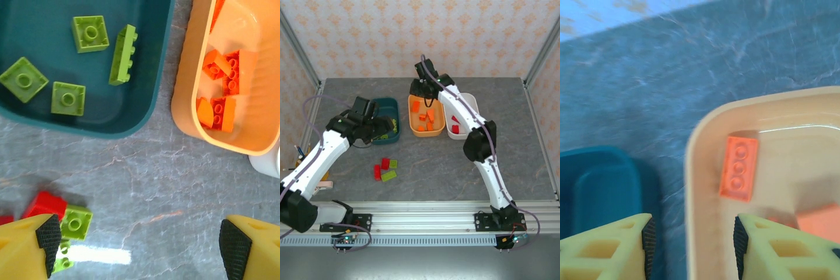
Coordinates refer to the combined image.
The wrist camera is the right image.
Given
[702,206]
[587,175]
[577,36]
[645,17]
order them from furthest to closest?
[577,36] > [645,17] > [587,175] > [702,206]

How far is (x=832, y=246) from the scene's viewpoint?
0.214 ft

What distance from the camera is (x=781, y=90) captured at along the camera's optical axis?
0.808ft

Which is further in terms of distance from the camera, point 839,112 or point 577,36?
point 577,36

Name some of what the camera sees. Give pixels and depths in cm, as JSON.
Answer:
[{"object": "flat orange brick", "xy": [739, 168], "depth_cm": 23.6}]

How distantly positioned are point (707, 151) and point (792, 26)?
16.9 cm

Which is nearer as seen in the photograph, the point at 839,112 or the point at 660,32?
the point at 839,112

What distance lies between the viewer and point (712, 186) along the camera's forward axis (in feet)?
0.813

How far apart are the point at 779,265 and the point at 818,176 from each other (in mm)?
186

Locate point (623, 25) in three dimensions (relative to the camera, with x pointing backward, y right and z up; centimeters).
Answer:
(-34.4, -11.7, 17.6)

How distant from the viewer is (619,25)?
348 millimetres

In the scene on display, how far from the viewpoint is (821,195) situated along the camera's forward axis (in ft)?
0.703

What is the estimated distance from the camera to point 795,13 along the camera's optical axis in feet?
0.834

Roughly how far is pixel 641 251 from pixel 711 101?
218 millimetres

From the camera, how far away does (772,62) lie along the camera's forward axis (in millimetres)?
255

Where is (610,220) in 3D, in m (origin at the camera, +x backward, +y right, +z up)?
(-0.293, -0.117, -0.105)

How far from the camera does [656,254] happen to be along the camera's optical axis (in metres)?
0.251

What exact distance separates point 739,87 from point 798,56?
0.229 ft
